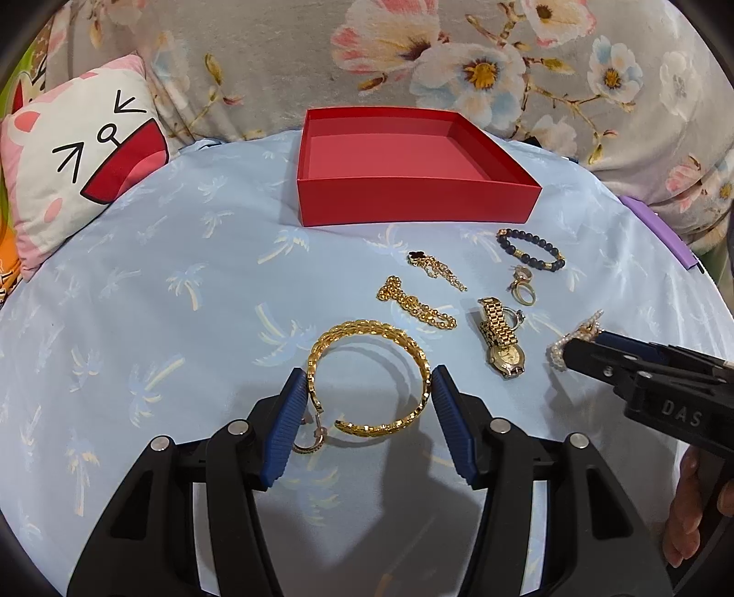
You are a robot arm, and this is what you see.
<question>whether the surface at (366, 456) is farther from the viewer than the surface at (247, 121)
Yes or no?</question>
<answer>no</answer>
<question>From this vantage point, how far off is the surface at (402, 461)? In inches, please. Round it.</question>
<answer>4</answer>
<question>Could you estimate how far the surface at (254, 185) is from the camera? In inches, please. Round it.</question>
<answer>12</answer>
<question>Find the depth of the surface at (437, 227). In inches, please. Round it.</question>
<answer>10</answer>
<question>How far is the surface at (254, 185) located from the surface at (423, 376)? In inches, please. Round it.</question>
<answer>11</answer>
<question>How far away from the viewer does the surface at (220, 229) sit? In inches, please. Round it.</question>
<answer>9</answer>
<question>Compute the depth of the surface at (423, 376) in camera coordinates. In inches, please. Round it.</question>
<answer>5</answer>
